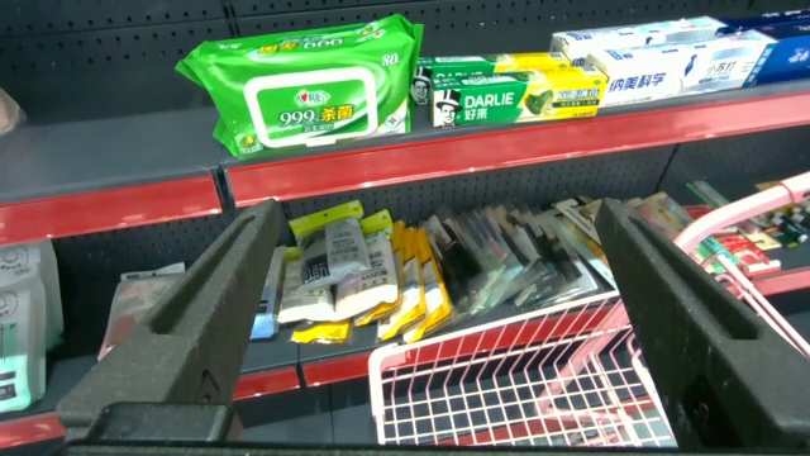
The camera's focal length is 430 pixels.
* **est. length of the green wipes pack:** 182 millimeters
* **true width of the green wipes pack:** 105 millimeters
